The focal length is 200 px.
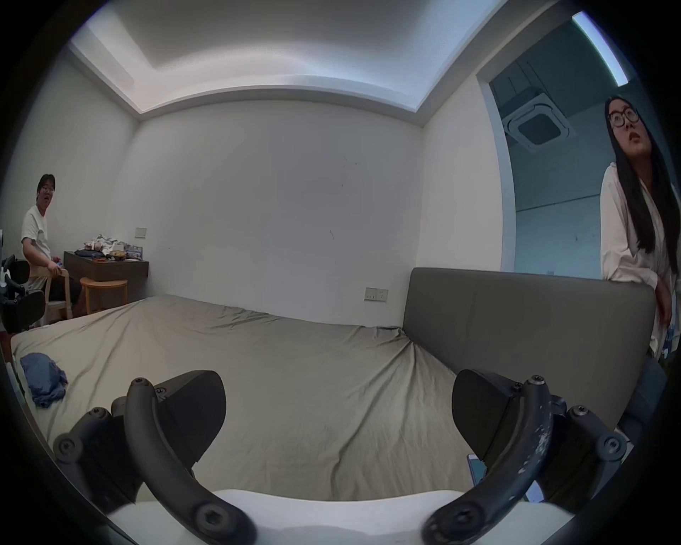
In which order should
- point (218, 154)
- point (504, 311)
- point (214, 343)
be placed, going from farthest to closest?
point (218, 154) > point (214, 343) > point (504, 311)

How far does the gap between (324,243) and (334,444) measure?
1236mm

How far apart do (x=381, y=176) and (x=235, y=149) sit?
1.23 meters

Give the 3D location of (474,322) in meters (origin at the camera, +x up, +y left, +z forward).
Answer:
(-0.215, -0.580, 0.731)

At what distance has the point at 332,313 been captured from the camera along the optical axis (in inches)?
57.63

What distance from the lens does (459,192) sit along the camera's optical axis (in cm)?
102.3

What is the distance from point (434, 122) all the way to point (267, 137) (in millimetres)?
1413

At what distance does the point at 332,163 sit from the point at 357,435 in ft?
5.33

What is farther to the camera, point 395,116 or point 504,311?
point 395,116

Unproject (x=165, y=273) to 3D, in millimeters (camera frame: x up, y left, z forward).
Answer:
(-3, 1480, 1284)

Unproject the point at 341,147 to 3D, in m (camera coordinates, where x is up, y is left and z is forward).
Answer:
(1.010, -0.002, 1.415)

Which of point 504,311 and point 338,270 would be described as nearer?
point 504,311

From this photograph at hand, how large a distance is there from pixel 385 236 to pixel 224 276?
4.126 feet

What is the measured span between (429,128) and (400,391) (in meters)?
1.95

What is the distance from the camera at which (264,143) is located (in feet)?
4.39

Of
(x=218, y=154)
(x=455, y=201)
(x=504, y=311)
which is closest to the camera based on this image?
(x=504, y=311)

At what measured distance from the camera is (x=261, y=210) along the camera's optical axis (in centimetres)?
136.9

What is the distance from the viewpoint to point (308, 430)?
16.47 inches

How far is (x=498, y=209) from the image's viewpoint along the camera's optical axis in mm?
724

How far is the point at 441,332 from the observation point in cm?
97.2

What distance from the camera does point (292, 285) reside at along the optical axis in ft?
4.66

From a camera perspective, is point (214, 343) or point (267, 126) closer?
point (214, 343)

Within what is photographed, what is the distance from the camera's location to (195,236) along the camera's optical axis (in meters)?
1.31
